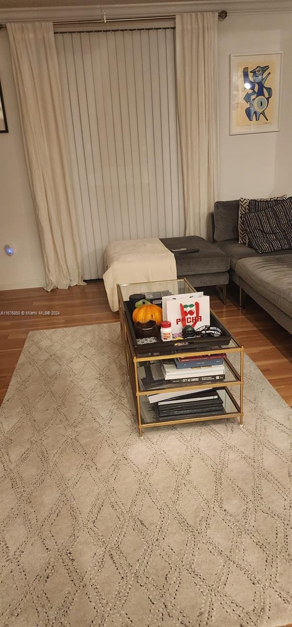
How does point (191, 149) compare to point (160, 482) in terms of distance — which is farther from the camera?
point (191, 149)

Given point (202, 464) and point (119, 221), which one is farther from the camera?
point (119, 221)

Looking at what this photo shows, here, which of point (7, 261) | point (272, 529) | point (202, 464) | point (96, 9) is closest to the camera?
point (272, 529)

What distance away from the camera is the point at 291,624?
1221 millimetres

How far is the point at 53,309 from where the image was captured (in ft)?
12.9

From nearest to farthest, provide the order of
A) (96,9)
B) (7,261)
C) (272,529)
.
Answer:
(272,529) → (96,9) → (7,261)

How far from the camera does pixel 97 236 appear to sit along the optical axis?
15.0 ft

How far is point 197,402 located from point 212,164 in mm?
3021

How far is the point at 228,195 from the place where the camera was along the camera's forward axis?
181 inches

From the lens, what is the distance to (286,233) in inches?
149

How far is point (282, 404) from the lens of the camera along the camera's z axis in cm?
225

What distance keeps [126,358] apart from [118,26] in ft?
10.5

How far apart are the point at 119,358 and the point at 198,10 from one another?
3.36 meters

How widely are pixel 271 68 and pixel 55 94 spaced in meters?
2.14

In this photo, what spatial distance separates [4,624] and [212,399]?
3.98ft

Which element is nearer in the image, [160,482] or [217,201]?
[160,482]

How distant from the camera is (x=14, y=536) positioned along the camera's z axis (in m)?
1.55

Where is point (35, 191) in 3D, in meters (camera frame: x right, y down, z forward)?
(-1.09, -1.20, 4.19)

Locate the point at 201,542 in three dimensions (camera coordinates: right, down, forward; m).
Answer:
(0.19, 0.79, 1.48)

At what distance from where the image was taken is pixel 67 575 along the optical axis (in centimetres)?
139

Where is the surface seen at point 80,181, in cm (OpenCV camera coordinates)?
(-67, -135, 436)

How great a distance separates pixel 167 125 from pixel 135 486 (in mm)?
3644

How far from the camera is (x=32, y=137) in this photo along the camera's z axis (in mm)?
4055
